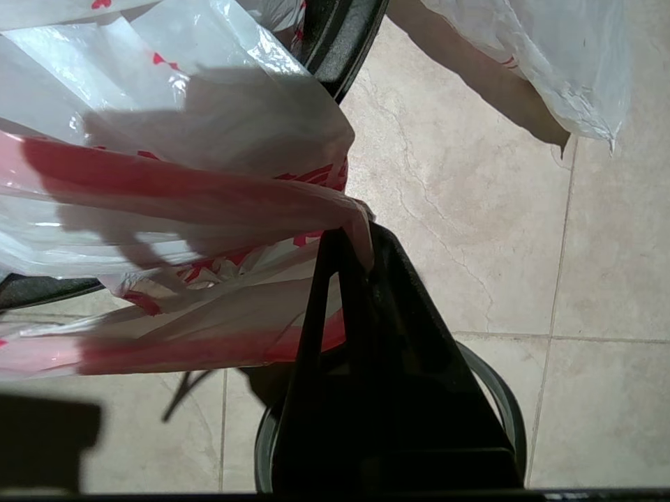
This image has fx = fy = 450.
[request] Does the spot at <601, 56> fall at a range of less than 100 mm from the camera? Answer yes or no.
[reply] no
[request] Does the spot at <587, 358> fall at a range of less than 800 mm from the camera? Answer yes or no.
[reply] yes
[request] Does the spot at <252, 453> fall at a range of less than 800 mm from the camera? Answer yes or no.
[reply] yes
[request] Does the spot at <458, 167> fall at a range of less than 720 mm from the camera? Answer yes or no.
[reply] yes
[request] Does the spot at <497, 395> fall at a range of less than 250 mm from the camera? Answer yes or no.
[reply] no
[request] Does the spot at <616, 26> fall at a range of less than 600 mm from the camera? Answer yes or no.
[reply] yes
